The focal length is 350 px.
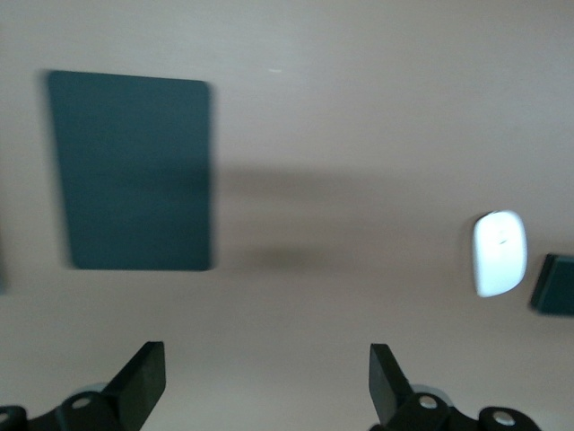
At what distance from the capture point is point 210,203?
1.263ft

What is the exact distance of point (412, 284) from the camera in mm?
445

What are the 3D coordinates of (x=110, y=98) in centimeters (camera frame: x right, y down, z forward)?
(-17.9, -12.1, 34.4)

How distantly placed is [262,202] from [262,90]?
0.391 ft

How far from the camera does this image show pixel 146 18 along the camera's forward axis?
0.33 metres

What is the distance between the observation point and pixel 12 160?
0.35 metres

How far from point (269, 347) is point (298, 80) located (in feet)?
1.06

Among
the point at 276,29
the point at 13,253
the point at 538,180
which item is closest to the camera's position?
the point at 276,29

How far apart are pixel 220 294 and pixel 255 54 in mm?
270

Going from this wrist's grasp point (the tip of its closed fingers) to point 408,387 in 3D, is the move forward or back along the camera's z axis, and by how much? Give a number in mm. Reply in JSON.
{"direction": "back", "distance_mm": 48}

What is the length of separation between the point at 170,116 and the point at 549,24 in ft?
1.35

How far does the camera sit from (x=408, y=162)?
15.64 inches

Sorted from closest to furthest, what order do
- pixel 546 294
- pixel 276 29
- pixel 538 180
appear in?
pixel 276 29, pixel 538 180, pixel 546 294

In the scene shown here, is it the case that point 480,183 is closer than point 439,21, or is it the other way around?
point 439,21

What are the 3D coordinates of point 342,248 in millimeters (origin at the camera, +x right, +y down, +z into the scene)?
(63, 35, 419)

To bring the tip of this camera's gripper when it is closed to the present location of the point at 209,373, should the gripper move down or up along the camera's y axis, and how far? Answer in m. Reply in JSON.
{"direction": "down", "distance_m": 0.139}

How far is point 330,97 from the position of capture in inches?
14.45

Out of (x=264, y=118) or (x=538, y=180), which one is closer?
(x=264, y=118)

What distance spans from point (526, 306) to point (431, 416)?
47.8cm

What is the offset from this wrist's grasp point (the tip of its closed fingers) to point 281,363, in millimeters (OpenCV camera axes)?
(-1, 127, 293)

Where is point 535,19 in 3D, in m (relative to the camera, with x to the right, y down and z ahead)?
(0.261, -0.212, 0.367)

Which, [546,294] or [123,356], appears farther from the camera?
[546,294]

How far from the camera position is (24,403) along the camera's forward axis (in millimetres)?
433

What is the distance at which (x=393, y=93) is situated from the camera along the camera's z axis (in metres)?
0.37

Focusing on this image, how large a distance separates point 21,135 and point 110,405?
0.35 metres

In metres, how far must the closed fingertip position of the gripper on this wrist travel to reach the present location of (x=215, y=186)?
0.25

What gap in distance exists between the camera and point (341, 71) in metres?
0.36
